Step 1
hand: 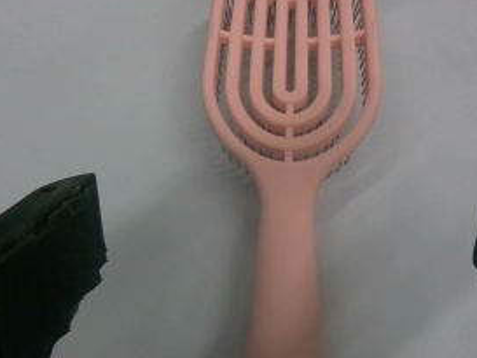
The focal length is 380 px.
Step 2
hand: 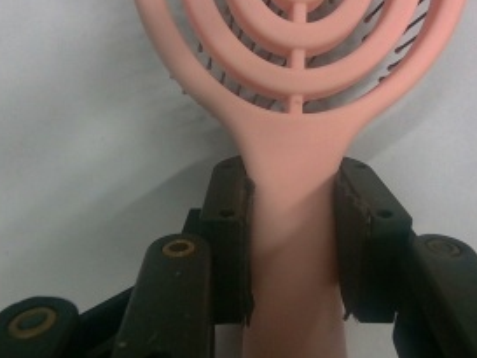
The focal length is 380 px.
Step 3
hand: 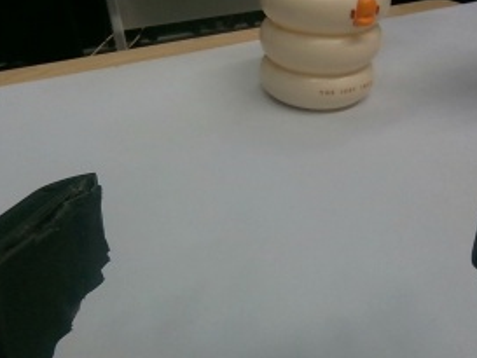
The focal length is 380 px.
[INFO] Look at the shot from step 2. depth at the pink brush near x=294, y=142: 0.077 m.
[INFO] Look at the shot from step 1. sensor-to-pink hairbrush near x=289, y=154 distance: 0.149 m.
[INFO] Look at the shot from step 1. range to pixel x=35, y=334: 0.067 m.
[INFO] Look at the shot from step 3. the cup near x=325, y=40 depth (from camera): 0.283 m.
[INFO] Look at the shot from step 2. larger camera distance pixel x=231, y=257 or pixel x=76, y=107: Pixel x=76, y=107.
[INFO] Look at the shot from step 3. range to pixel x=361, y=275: 0.194 m.
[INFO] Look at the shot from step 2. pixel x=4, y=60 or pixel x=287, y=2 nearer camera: Pixel x=287, y=2.
